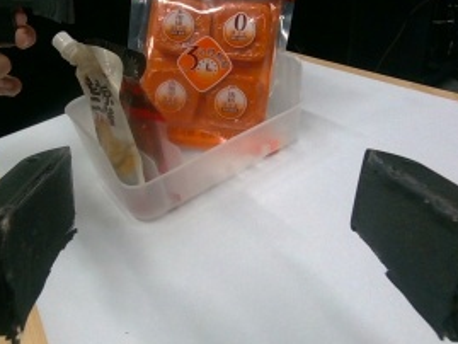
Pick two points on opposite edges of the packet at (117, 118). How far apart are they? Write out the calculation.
True size ~ 12.7 cm
Edge pixels: (84, 45), (144, 175)
Size in pixels = sqrt((144 - 84)**2 + (175 - 45)**2) = 143 px
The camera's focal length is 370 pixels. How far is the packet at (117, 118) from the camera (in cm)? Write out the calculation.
Distance = focal length * true size / size in pixels = 370 * 12.7 / 143 = 32.9 cm
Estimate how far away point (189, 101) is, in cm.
42.2
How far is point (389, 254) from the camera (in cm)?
8.1
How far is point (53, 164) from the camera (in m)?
0.078
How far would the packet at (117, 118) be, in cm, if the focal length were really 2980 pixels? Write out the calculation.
Distance = focal length * true size / size in pixels = 2980 * 12.7 / 143 = 264.7 cm
